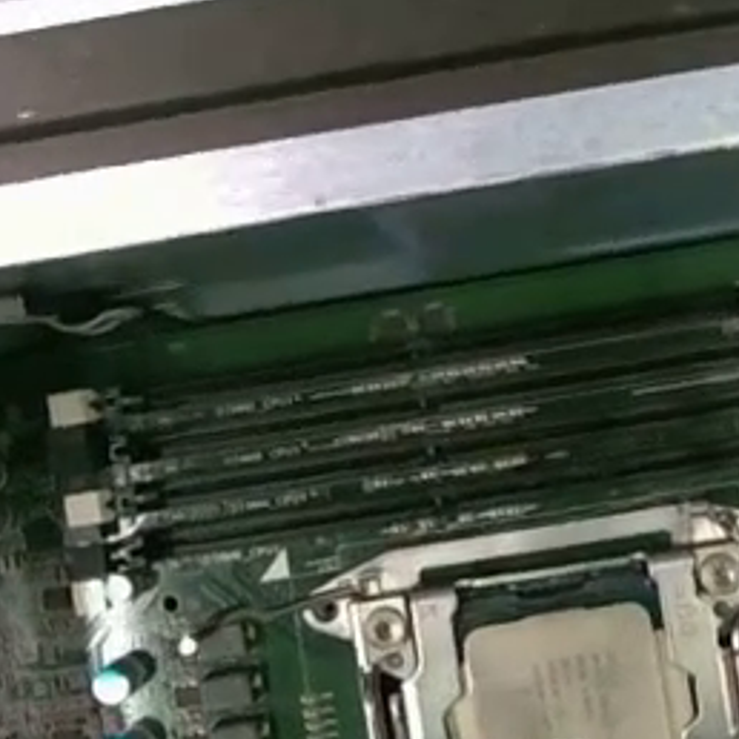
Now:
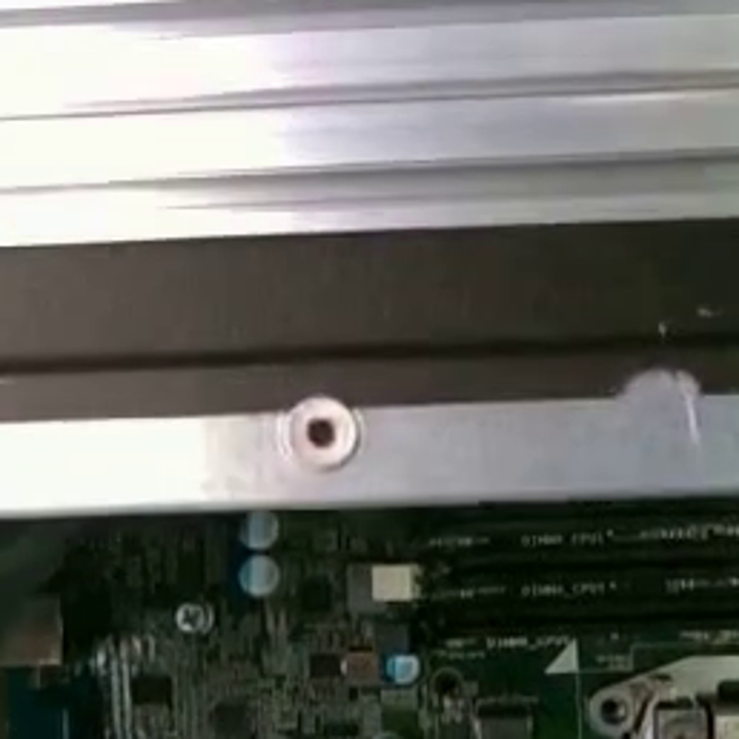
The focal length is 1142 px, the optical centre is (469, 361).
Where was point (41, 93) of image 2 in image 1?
out of view
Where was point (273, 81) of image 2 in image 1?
out of view
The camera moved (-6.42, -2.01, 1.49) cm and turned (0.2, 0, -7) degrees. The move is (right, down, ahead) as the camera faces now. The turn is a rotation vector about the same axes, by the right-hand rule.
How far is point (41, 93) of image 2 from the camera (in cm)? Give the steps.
Same point in image 1: out of view, so can't triangulate
Estimated depth ≈ 25.7 cm
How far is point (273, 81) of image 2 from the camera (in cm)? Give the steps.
Same point in image 1: out of view, so can't triangulate
Estimated depth ≈ 25.7 cm
